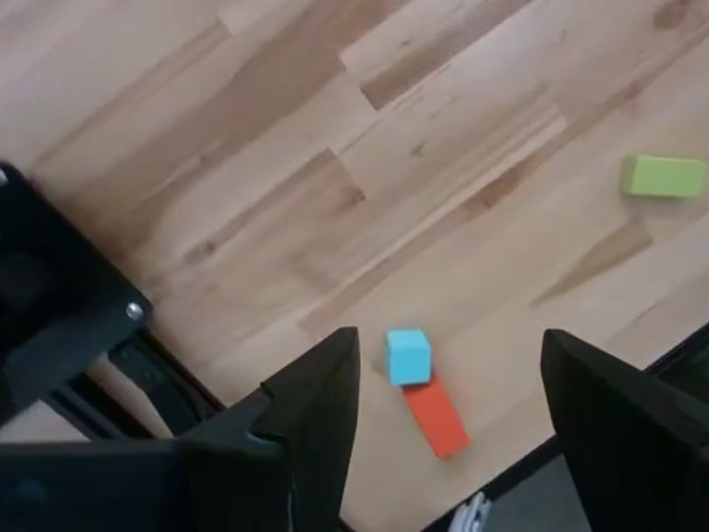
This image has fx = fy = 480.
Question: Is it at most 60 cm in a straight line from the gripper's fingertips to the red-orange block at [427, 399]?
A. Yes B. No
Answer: A.

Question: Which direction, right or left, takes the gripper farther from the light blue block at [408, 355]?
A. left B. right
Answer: B.

